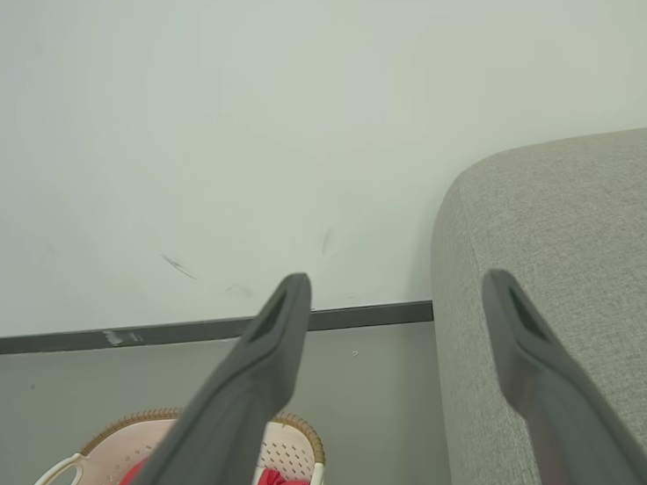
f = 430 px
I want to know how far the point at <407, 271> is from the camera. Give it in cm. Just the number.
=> 67.7
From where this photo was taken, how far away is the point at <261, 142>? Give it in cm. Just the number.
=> 58.8
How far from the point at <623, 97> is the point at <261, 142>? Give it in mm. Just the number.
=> 436
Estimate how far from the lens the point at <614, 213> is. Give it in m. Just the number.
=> 0.295
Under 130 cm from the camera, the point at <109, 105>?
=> yes
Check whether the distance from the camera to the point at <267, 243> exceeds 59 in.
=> no
